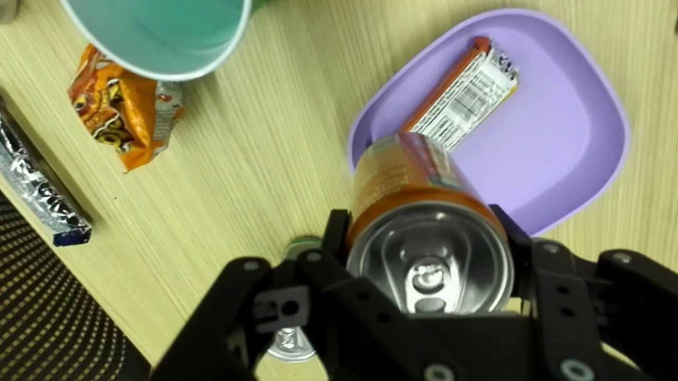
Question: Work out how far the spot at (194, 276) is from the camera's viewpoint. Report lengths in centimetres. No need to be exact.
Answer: The camera is 43 centimetres from the spot at (194, 276).

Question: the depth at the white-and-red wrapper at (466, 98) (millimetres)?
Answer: Around 273 millimetres.

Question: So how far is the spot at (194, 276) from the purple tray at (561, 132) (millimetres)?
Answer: About 391 millimetres.

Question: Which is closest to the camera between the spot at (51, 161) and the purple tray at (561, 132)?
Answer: The purple tray at (561, 132) is nearer.

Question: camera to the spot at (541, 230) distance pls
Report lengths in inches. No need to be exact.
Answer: Somewhere near 13 inches.

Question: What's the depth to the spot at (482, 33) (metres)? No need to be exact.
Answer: Roughly 0.27 metres from the viewpoint.

